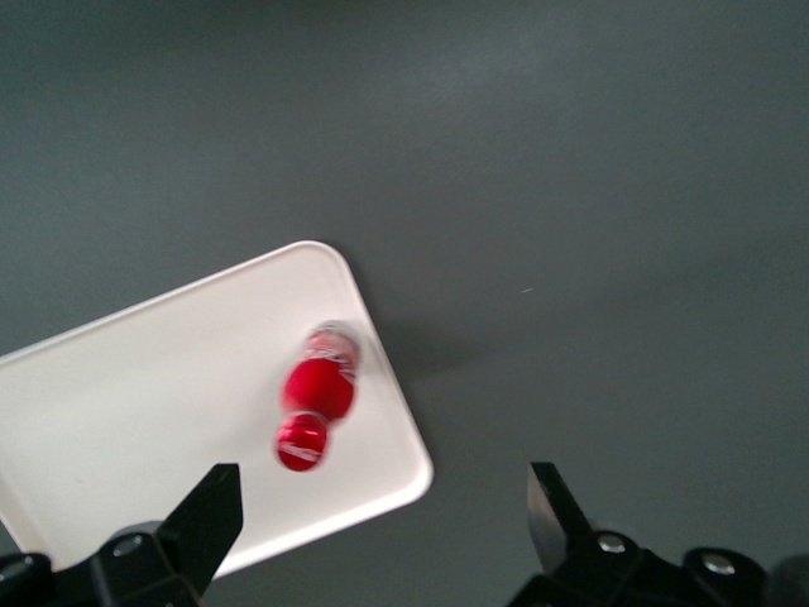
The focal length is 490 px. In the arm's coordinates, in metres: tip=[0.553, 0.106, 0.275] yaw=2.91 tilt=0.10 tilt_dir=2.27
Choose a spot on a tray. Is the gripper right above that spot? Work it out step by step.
Tray: at (152, 404)
Going straight down, the gripper lands at: (374, 305)
Offset right in the picture ≈ -0.201 m
Offset up in the picture ≈ -0.083 m
Picture right, in the arm's axes = (cos(yaw), sin(yaw)) = (cos(2.91), sin(2.91)) = (-0.973, 0.230)
Picture up, in the arm's axes = (-sin(yaw), cos(yaw)) = (-0.230, -0.973)
Move = offset right × picture right + offset up × picture up = -0.201 × (-0.973, 0.230) + (-0.083) × (-0.230, -0.973) = (0.215, 0.035) m
Target = tip + move = (0.553, 0.106) + (0.215, 0.035) = (0.768, 0.141) m
Distance to move = √(0.215² + 0.035²) = 0.218 m
Lined up (within 0.02 m)? 0.218 ≥ 0.02, so no
